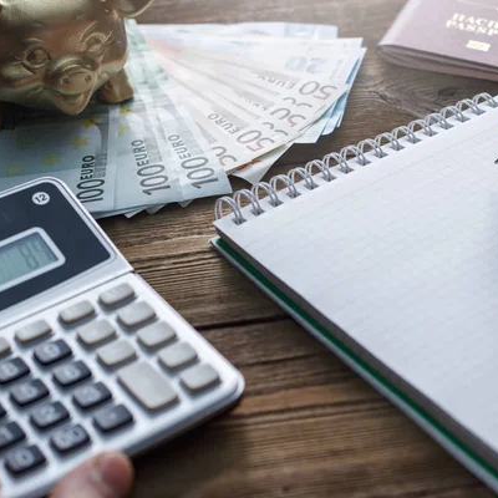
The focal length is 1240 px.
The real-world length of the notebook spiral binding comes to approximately 13.1cm.
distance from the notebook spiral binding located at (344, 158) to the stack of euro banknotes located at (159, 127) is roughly 10.3cm
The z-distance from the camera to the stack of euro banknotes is 58.8cm.
